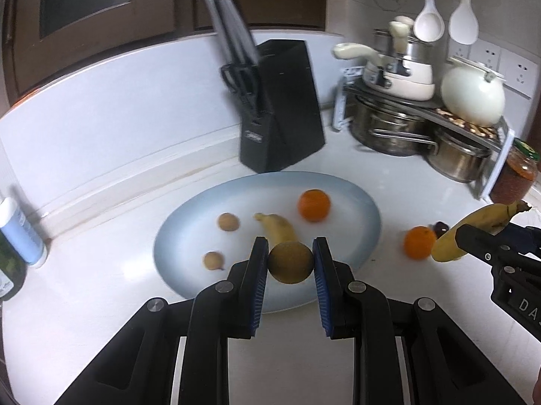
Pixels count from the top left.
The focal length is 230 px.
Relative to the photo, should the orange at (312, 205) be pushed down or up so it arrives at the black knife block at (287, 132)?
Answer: up
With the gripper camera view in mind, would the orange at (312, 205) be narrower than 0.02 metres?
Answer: nope
